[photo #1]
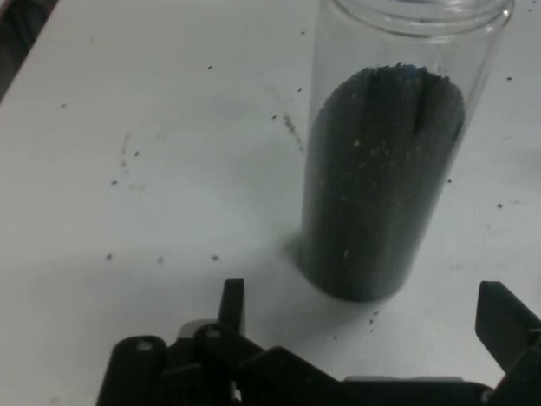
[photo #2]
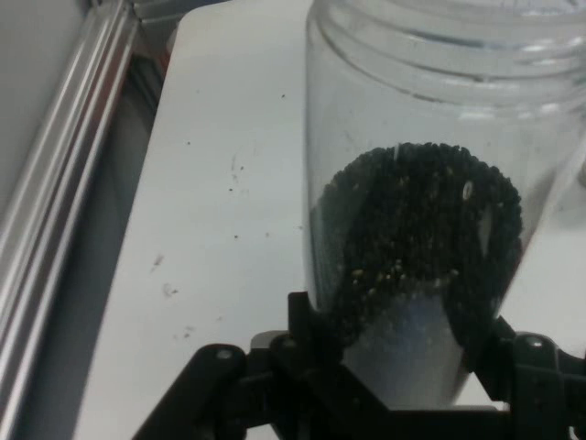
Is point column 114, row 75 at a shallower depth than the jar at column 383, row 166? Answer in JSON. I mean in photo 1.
{"result": false}

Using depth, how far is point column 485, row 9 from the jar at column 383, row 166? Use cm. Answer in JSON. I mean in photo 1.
{"result_cm": 6.5}

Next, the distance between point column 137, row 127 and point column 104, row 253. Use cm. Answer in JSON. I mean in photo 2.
{"result_cm": 29.7}

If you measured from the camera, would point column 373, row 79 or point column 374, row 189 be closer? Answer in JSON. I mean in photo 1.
{"result": "point column 373, row 79"}

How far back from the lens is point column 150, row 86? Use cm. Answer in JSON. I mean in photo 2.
{"result_cm": 105.1}

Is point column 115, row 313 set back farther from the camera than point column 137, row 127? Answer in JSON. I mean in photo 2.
{"result": false}

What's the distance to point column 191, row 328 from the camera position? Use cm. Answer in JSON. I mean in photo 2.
{"result_cm": 45.5}

